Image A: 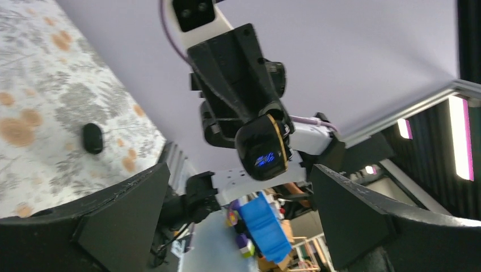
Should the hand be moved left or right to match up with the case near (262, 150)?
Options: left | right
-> right
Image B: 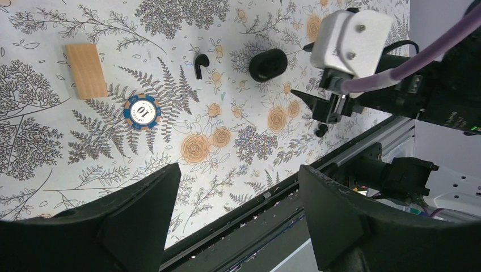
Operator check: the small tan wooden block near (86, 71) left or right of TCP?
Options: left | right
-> left
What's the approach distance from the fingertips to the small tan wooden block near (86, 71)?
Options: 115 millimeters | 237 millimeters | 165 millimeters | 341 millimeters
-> 115 millimeters
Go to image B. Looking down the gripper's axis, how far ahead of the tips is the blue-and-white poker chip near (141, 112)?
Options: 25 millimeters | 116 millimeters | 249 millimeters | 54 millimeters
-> 116 millimeters
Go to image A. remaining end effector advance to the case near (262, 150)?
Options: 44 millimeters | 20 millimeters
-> 20 millimeters
